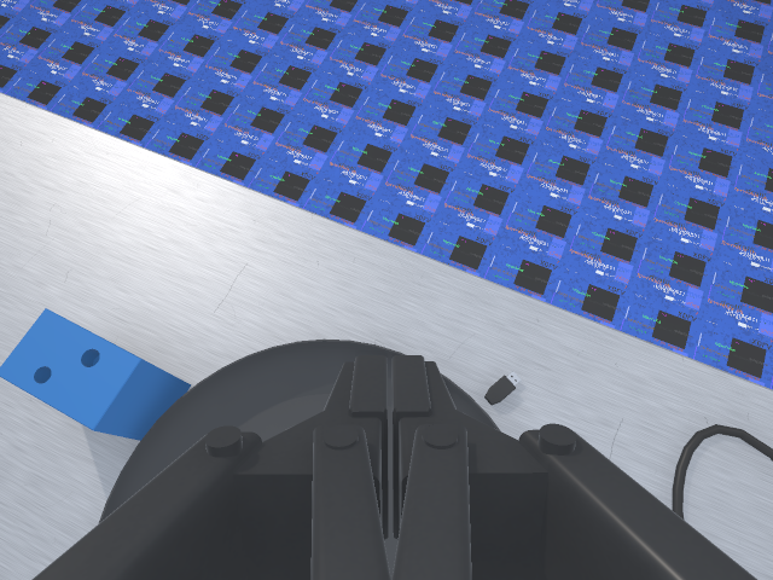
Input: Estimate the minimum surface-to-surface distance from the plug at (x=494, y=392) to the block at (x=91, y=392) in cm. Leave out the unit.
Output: 19.8
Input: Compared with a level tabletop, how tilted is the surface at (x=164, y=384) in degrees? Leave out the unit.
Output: 90
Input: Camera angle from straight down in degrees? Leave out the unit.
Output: 22
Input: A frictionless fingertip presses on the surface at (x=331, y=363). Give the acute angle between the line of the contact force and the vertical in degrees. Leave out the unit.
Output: 35
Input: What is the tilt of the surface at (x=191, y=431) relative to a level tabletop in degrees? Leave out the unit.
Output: 31
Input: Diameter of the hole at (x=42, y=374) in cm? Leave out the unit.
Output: 1.0
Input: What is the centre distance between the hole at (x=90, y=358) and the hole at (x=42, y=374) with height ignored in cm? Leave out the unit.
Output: 2.6
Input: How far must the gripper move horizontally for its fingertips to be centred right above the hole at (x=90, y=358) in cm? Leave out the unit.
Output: 18.0
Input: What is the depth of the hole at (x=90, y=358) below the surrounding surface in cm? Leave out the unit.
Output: 1.2
